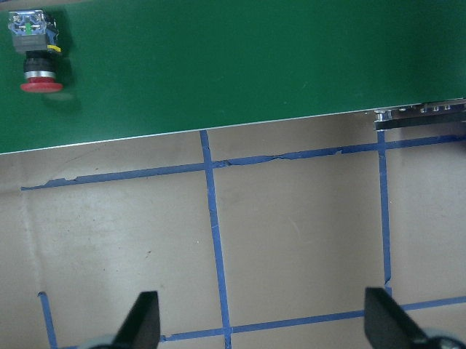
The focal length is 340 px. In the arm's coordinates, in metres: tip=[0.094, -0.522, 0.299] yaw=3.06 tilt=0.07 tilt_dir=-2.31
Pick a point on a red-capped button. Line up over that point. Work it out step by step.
Red-capped button: pixel (38, 85)
Going straight down, the gripper lands at: (235, 203)
Error right in the picture ~ -0.204 m
Error up in the picture ~ 0.145 m
Picture right, in the arm's axes = (cos(yaw), sin(yaw)) = (cos(3.06), sin(3.06)) = (-0.997, 0.082)
Picture up, in the arm's axes = (-sin(yaw), cos(yaw)) = (-0.082, -0.997)
Move = error right * picture right + error up * picture up = -0.204 * (-0.997, 0.082) + 0.145 * (-0.082, -0.997) = (0.191, -0.161) m
Goal = tip + move = (0.094, -0.522) + (0.191, -0.161) = (0.285, -0.683) m
Distance to move = sqrt(0.191**2 + (-0.161)**2) = 0.250 m
Lined up before the move (within 0.02 m)? 0.250 >= 0.02, so no
